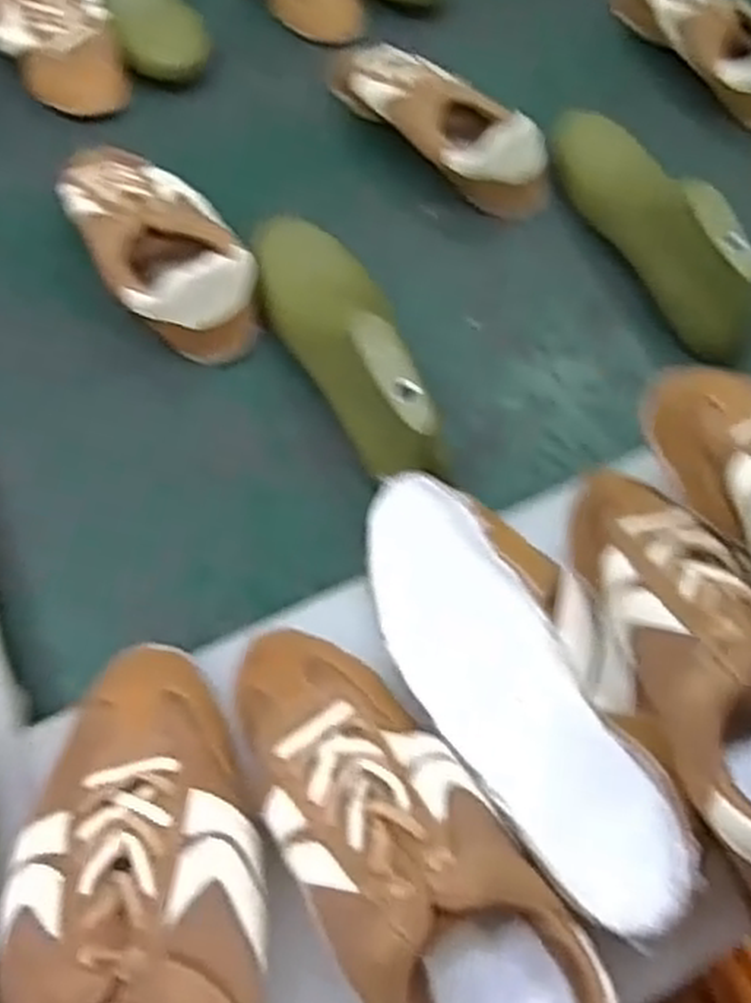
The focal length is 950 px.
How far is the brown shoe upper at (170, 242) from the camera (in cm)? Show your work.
Edges: (70, 159), (254, 343)
Actual size ≈ 19.8 cm
Size in pixels = √((254 - 70)² + (343 - 159)²) = 260 px
Depth = focal length × actual size / size in pixels = 950 × 19.8 / 260 = 72.3 cm
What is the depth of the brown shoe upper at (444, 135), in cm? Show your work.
Edges: (351, 48), (545, 203)
Actual size ≈ 21.3 cm
Size in pixels = √((545 - 351)² + (203 - 48)²) = 248 px
Depth = focal length × actual size / size in pixels = 950 × 21.3 / 248 = 81.6 cm
